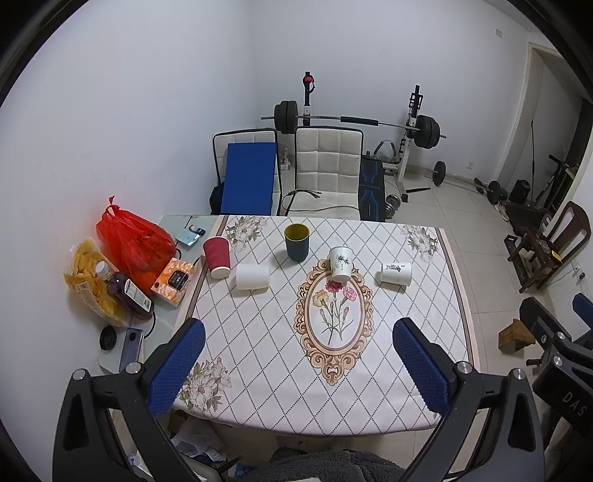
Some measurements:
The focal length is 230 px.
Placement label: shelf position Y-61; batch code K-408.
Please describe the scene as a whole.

A table covered with a floral, diamond-patterned cloth holds several cups, some upright and some lying on their sides, with a red bag and other goods to the left. Two black grippers with blue pads reach in from the near side. Behind the table are light-coloured chairs, weightlifting equipment and a pale tiled floor.

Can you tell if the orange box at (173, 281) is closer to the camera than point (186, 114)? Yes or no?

Yes.

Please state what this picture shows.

The picture shows two robotic grippers positioned over a table with a patterned tablecloth and several cups, in a white-walled room.

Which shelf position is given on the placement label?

The shelf position given is Y-61.

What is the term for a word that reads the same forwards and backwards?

A palindrome.

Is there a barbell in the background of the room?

Yes, there is.

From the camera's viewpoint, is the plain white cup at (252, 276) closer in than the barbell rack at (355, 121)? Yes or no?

Yes.

